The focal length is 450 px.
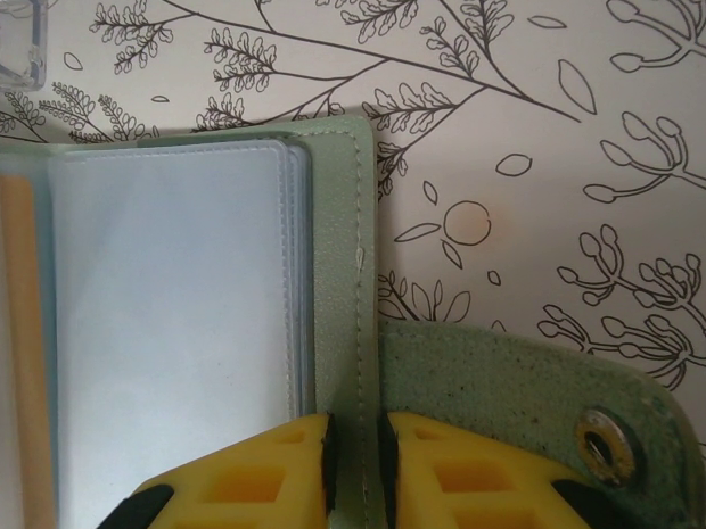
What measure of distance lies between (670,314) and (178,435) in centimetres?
10.3

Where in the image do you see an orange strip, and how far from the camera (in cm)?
(18, 355), 11.0 cm

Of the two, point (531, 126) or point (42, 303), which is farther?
point (42, 303)

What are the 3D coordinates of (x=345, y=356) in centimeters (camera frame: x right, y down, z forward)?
(-0.1, 1.9, 9.0)

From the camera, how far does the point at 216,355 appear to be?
0.096 m

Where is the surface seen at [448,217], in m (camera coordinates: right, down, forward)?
(0.019, -0.009, 0.088)

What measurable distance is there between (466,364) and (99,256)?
0.282ft

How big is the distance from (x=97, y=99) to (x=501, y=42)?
0.097 meters

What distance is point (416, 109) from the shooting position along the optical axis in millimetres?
88

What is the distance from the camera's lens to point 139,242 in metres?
0.100

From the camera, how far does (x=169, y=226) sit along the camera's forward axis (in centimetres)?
9.7

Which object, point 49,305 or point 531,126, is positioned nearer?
point 531,126

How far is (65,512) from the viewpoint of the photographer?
0.375ft

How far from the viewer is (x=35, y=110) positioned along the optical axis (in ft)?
0.385

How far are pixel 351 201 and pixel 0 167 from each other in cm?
8.7

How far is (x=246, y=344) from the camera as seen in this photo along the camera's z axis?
9.4cm

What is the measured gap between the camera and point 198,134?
103 mm
